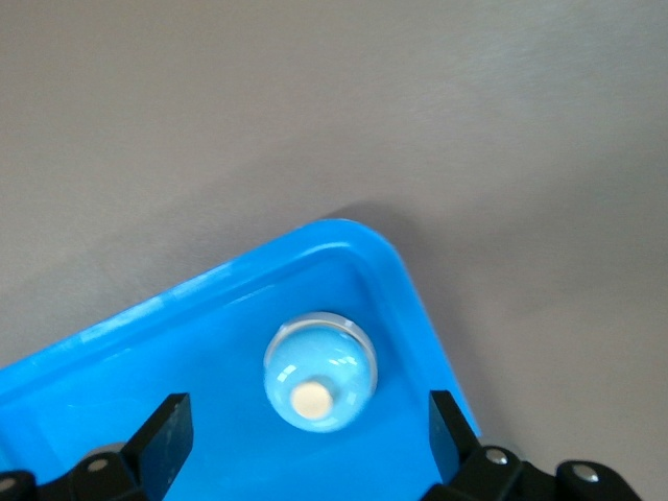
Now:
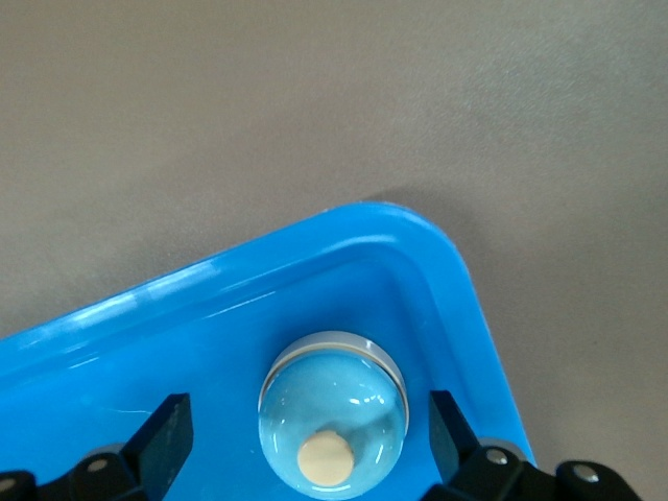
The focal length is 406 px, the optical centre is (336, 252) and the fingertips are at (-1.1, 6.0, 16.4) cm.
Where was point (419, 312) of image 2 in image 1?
[378, 296]
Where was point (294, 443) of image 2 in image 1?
[291, 391]
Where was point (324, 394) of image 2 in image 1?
[309, 357]
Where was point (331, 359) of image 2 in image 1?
[314, 332]
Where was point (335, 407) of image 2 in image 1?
[318, 365]
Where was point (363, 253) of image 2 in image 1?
[332, 254]
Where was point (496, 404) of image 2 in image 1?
[435, 367]
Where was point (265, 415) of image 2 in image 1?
[269, 374]
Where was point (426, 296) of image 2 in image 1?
[377, 285]
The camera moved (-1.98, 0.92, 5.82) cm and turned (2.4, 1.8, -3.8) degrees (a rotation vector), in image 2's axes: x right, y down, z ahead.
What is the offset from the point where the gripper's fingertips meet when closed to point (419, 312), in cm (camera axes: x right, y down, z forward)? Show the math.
In image 1: (378, 296)
Lens distortion: small
With the camera's turn undone = (378, 296) rotated by (-2.4, -1.8, 3.8) degrees = (362, 315)
Disparity in x = 362 - 419 = -57 px
Pixels from centre = 362 - 336 = 26 px
Depth = (focal length * move right - pixels from centre * move ahead) / disparity = (406 * (-1.98) - 26 * 5.82) / (-57) = (-803.88 - 151.32) / (-57) = -955.2 / (-57) = 16.8 cm
Right of the camera = (x - centre x) * depth / focal length = (419 - 336) * 16.8 / 406 = 3.4 cm
Down from the camera = (y - centre y) * depth / focal length = (312 - 252) * 16.8 / 406 = 2.5 cm
Offset = (right, down, depth) - fingertips = (3.4, 2.5, 16.8) - (-1.1, 6.0, 16.4) = (4.5, -3.5, 0.4) cm
Would the fingertips close on that exact spot? no
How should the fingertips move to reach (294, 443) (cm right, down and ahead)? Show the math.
In image 1: (291, 391)
Lens distortion: small
With the camera's turn undone = (291, 391) rotated by (-2.4, -1.8, 3.8) degrees = (267, 407)
Disparity in y = 407 - 443 = -36 px
Pixels from centre = 407 - 252 = 155 px
Depth = (focal length * move down - pixels from centre * move ahead) / disparity = (406 * 0.92 - 155 * 5.82) / (-36) = (373.52 - 902.1) / (-36) = -528.58 / (-36) = 14.7 cm
Right of the camera = (x - centre x) * depth / focal length = (294 - 336) * 14.7 / 406 = -1.5 cm
Down from the camera = (y - centre y) * depth / focal length = (443 - 252) * 14.7 / 406 = 6.9 cm
Offset = (right, down, depth) - fingertips = (-1.5, 6.9, 14.7) - (-1.1, 6.0, 16.4) = (-0.4, 0.9, -1.7) cm
Would the fingertips close on that exact spot? yes
